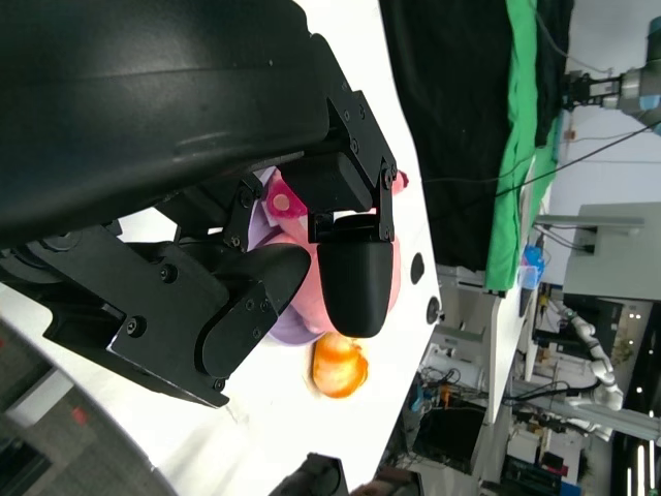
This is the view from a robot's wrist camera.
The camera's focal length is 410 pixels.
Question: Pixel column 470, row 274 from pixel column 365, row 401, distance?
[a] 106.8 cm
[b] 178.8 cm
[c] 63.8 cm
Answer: c

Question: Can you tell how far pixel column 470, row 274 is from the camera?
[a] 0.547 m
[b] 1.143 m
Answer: b

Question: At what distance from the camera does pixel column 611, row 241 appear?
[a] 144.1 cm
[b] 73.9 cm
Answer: a

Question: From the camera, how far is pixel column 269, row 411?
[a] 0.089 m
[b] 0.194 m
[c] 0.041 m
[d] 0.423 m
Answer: d

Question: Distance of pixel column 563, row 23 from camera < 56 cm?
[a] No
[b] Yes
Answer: a

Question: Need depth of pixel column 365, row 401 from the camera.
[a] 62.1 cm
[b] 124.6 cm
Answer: a

